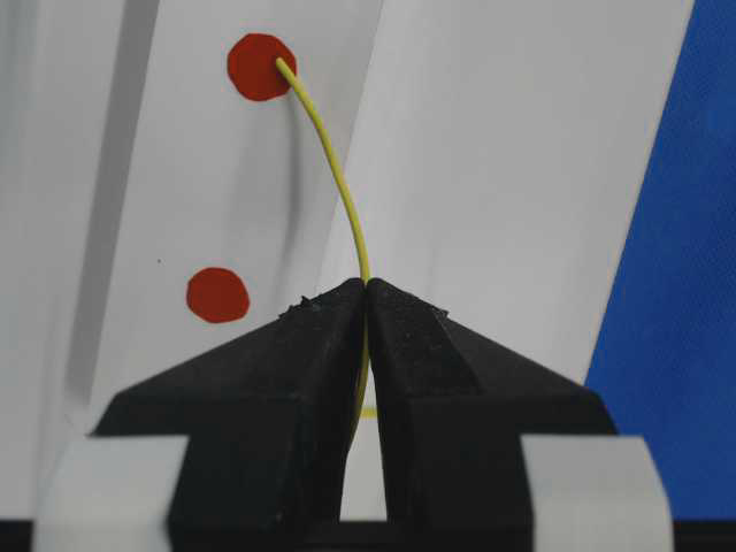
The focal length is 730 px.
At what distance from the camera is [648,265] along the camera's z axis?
0.749ft

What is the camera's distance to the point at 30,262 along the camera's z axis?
0.20m

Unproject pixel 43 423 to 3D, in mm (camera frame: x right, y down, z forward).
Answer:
(-91, 45, 214)

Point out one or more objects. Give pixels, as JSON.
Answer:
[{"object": "solder", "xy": [336, 173]}]

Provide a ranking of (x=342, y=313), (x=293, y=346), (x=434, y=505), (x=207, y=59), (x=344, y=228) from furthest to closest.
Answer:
1. (x=344, y=228)
2. (x=207, y=59)
3. (x=342, y=313)
4. (x=293, y=346)
5. (x=434, y=505)

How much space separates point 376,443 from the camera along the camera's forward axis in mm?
229

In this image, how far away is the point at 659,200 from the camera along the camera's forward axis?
0.739 feet

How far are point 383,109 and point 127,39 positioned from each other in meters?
0.07

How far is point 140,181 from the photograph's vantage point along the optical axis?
0.610 feet

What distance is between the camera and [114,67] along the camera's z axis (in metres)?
0.19

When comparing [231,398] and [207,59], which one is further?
[207,59]

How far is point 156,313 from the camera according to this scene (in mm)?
191

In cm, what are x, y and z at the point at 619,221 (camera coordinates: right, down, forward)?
(8.0, -1.5, 22.2)

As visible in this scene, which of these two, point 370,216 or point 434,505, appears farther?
point 370,216

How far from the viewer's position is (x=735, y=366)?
0.773ft

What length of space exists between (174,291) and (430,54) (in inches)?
3.76

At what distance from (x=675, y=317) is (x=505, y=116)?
8.6 cm

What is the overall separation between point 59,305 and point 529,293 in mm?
138
